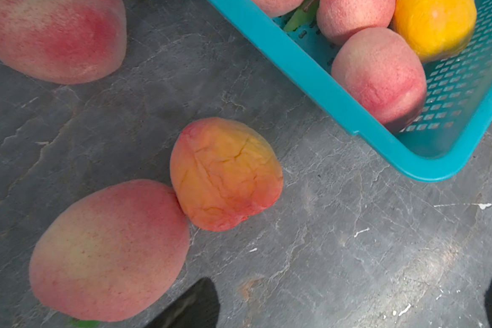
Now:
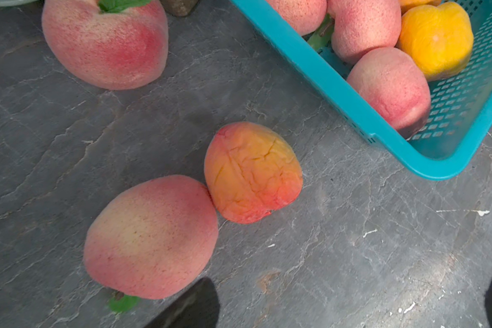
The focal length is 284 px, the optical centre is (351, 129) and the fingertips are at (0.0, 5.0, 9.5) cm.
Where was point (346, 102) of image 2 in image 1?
[325, 97]
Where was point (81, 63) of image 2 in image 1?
[16, 56]
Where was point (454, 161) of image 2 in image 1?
[450, 159]
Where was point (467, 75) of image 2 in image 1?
[468, 57]
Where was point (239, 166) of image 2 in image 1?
[205, 169]
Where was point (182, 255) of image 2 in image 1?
[141, 274]
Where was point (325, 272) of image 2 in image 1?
[313, 276]
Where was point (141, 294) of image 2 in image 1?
[97, 317]
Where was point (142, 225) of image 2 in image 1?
[91, 243]
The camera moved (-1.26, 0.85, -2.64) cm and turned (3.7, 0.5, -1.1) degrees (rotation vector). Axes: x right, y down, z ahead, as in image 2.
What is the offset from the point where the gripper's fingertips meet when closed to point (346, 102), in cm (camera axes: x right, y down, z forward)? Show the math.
Match in image 1: (325, 97)
Lens distortion: small
Corrected for the turn = (325, 97) rotated by (-3.7, -0.5, 1.1) degrees = (323, 115)
Disparity in x = 323 − 346 = -23 px
Pixels from centre = 323 − 351 = -28 px
Depth = (focal length × move right − pixels from centre × move ahead) / disparity = (284 × (-1.26) − (-28) × (-2.64)) / (-23) = (-357.84 − 73.92) / (-23) = -431.76 / (-23) = 18.8 cm
Right of the camera ≈ -0.3 cm
Down from the camera ≈ -1.6 cm
From the fingertips = (right, down, depth) − fingertips = (-0.3, -1.6, 18.8) − (0.0, 5.0, 9.5) = (-0.3, -6.6, 9.3) cm
Would the fingertips close on that exact spot? no
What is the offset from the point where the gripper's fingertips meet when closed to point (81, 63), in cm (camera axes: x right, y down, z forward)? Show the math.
Match in image 1: (16, 56)
Lens distortion: small
Corrected for the turn = (16, 56) rotated by (-3.7, -0.5, 1.1) degrees = (16, 68)
Disparity in x = 16 − 81 = -65 px
Pixels from centre = 16 − 351 = -335 px
Depth = (focal length × move right − pixels from centre × move ahead) / disparity = (284 × (-1.26) − (-335) × (-2.64)) / (-65) = (-357.84 − 884.4) / (-65) = -1242.24 / (-65) = 19.1 cm
Right of the camera ≈ -18.2 cm
Down from the camera ≈ -4.1 cm
From the fingertips = (right, down, depth) − fingertips = (-18.2, -4.1, 19.1) − (0.0, 5.0, 9.5) = (-18.2, -9.1, 9.6) cm
Would the fingertips close on that exact spot? no
